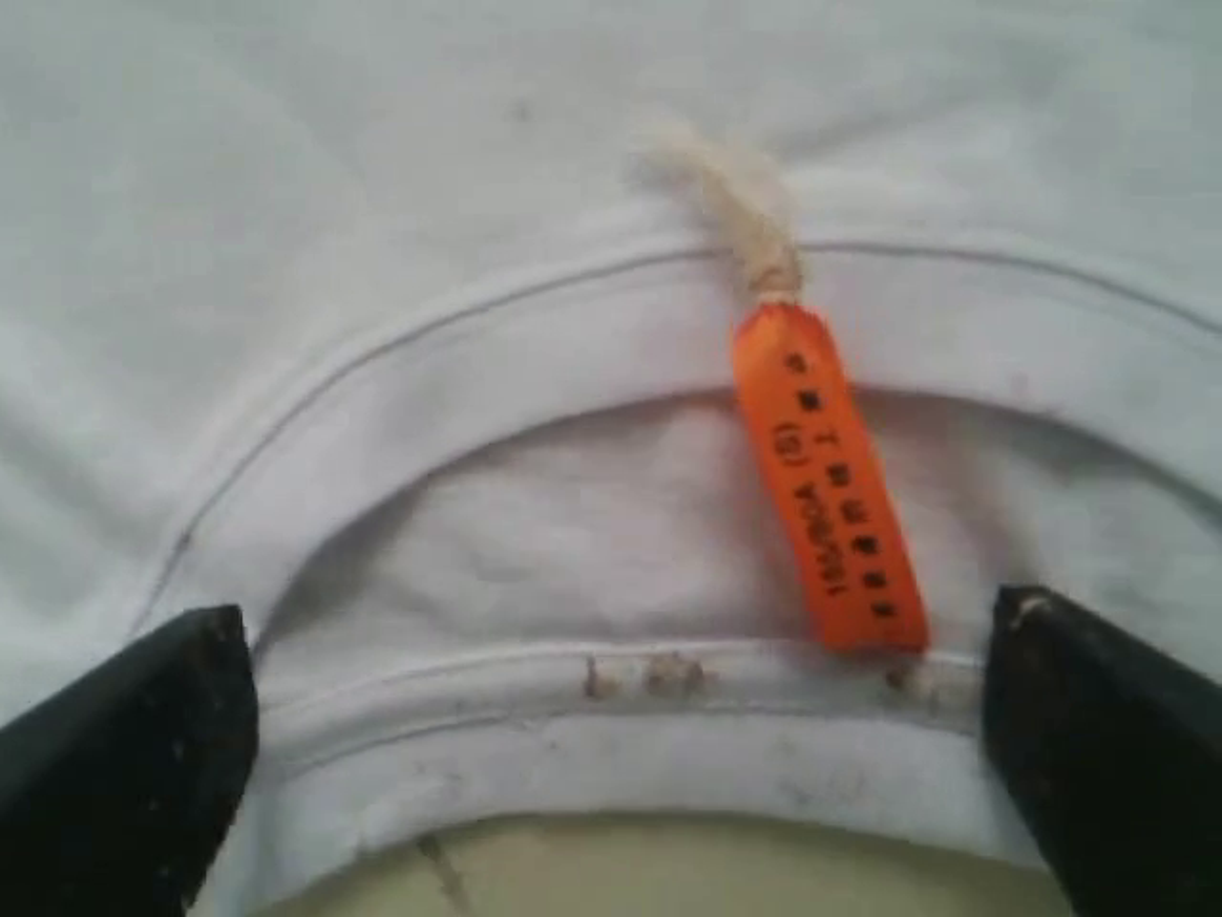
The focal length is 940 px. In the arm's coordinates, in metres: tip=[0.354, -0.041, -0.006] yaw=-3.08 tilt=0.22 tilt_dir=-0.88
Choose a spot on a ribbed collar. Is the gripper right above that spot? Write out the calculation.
Ribbed collar: at (573, 746)
Going straight down, the gripper lands at: (624, 653)
Error right in the picture ~ -0.006 m
Error up in the picture ~ -0.014 m
Picture right, in the arm's axes = (cos(yaw), sin(yaw)) = (cos(-3.08), sin(-3.08)) = (-0.998, -0.062)
Picture up, in the arm's axes = (-sin(yaw), cos(yaw)) = (0.062, -0.998)
Move = error right * picture right + error up * picture up = -0.006 * (-0.998, -0.062) + (-0.014) * (0.062, -0.998) = (0.005, 0.014) m
New position = tip + move = (0.354, -0.041) + (0.005, 0.014) = (0.359, -0.027) m
Distance to move = sqrt(0.005**2 + 0.014**2) = 0.015 m
Lined up (within 0.02 m)? 0.015 < 0.02, so yes
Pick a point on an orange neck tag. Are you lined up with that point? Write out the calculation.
Orange neck tag: at (827, 478)
Going straight down, the gripper lands at: (624, 653)
Error right in the picture ~ 0.025 m
Error up in the picture ~ 0.026 m
Picture right, in the arm's axes = (cos(yaw), sin(yaw)) = (cos(-3.08), sin(-3.08)) = (-0.998, -0.062)
Picture up, in the arm's axes = (-sin(yaw), cos(yaw)) = (0.062, -0.998)
Move = error right * picture right + error up * picture up = 0.025 * (-0.998, -0.062) + 0.026 * (0.062, -0.998) = (-0.023, -0.027) m
New position = tip + move = (0.354, -0.041) + (-0.023, -0.027) = (0.331, -0.068) m
Distance to move = sqrt((-0.023)**2 + (-0.027)**2) = 0.035 m
Lined up (within 0.02 m)? 0.035 >= 0.02, so no
